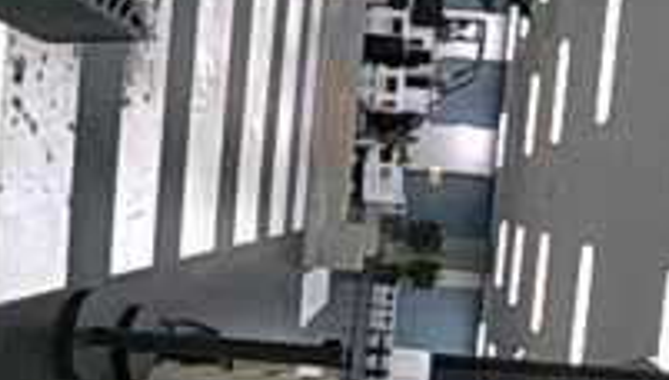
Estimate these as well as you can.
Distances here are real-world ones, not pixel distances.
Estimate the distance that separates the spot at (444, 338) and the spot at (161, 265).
34.7 feet
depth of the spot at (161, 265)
10.6 feet
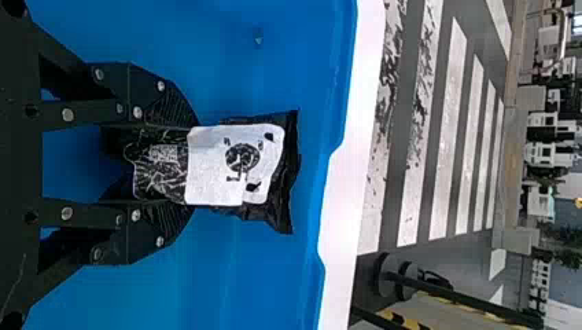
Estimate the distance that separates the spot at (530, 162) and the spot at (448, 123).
20.7 feet
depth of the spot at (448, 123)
10.0 feet
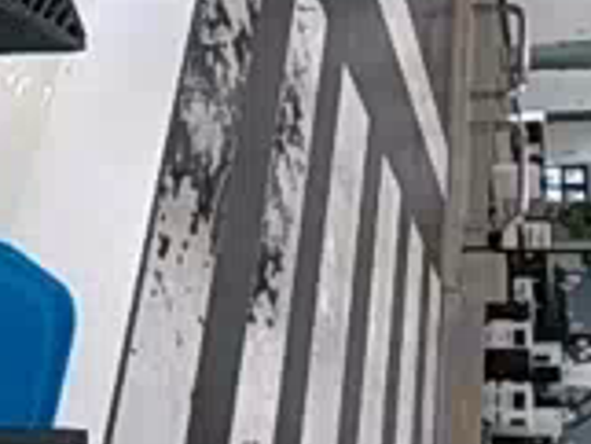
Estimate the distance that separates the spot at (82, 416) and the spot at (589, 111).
35.5 feet
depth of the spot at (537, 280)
33.0 feet
